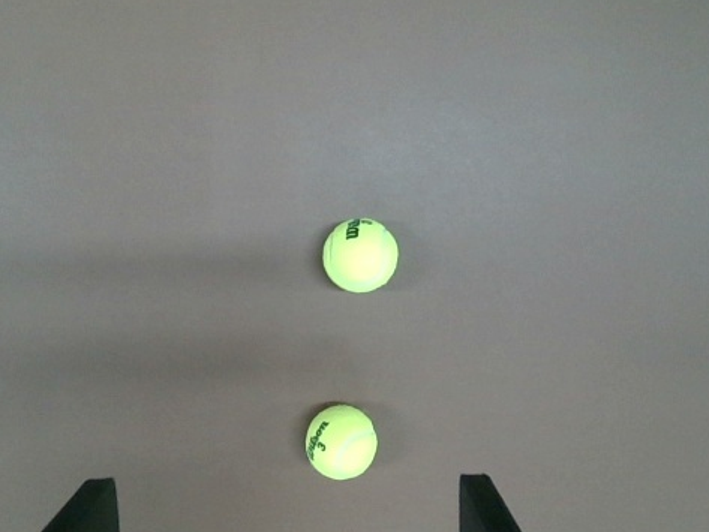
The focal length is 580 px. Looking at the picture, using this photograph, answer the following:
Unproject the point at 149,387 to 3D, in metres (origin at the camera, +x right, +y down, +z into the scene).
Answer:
(-0.203, 0.120, 0.562)

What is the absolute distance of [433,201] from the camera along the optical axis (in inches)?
22.06

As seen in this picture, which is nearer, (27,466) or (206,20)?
(206,20)

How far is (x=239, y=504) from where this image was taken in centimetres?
58.3

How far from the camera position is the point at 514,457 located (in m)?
0.596

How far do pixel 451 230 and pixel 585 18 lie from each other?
23.0 centimetres

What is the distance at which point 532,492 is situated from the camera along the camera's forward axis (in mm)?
602

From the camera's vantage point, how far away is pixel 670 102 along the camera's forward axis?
0.564 metres

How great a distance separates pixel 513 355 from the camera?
58.3cm

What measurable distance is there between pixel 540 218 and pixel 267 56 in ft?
0.985

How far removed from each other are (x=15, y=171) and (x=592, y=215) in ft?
1.811

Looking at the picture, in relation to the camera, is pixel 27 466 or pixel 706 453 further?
pixel 706 453

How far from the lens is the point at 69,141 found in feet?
1.737

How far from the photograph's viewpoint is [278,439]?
0.577 meters

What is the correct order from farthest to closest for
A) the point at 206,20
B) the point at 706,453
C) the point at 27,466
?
the point at 706,453
the point at 27,466
the point at 206,20

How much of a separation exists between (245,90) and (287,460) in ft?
1.195

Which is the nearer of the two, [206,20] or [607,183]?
[206,20]

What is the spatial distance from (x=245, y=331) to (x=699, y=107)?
0.486 m

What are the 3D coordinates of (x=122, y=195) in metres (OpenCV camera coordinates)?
(-0.220, -0.067, 0.539)

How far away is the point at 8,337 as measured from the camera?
546 millimetres

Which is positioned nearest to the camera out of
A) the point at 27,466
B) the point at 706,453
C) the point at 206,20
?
the point at 206,20

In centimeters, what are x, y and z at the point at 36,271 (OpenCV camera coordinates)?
(-30.6, 0.6, 54.1)

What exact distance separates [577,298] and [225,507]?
0.412 m
